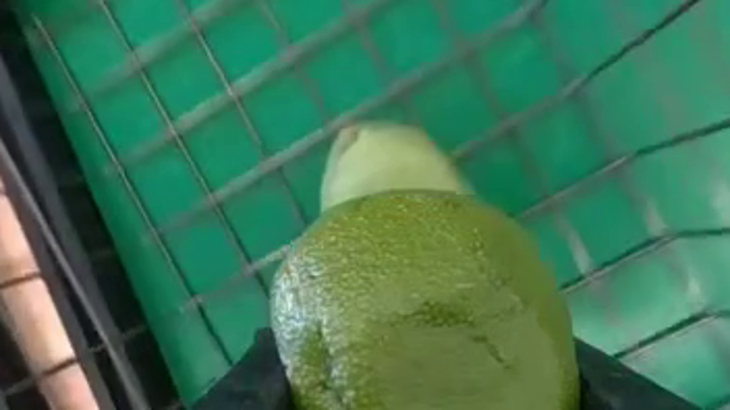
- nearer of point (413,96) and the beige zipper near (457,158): Beige zipper not visible
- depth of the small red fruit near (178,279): Not visible
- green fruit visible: Yes
